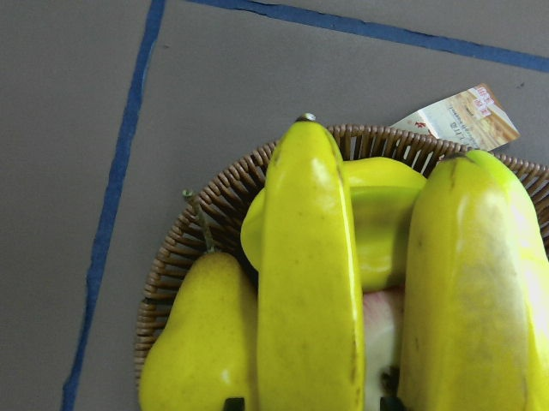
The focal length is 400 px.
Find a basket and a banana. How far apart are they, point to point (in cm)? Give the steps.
Basket: pixel (227, 196), depth: about 21.0 cm
Banana: pixel (310, 297), depth: about 13.3 cm
Difference across the image: about 5.1 cm
Depth difference = 21.0 - 13.3 = 7.7 cm
Straight-line distance = sqrt(difference across the image^2 + depth difference^2) = sqrt(5.1^2 + 7.7^2) = 9.2 cm
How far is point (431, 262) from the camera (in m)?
0.144
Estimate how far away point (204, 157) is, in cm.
25.1
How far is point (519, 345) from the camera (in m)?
0.132
